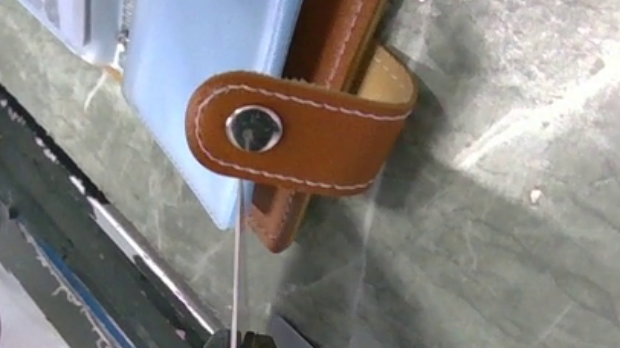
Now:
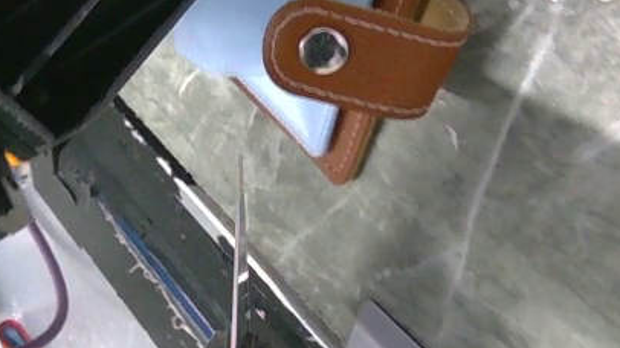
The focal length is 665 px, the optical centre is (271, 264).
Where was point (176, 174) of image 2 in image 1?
[89, 193]
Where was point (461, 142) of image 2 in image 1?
hidden
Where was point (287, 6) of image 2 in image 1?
moved
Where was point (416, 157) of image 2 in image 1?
hidden
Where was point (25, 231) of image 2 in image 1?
out of view
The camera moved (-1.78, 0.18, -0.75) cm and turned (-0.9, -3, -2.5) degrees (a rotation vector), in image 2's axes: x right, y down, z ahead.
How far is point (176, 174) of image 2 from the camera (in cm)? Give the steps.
In image 1: (89, 193)
Lens distortion: small
Without the rotation = (89, 193) rotated by (0.9, 3, 2.5) degrees = (129, 176)
Parallax in x = 129 − 176 = -47 px
Pixels from centre = 129 − 271 = -142 px
Depth = (focal length × move right − pixels from centre × move ahead) / parallax = (665 × (-1.78) − (-142) × (-0.75)) / (-47) = (-1183.7 − 106.5) / (-47) = -1290.2 / (-47) = 27.5 cm
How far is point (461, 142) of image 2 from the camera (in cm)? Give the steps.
In image 1: hidden, so can't triangulate
Depth by eye ≈ 15.2 cm
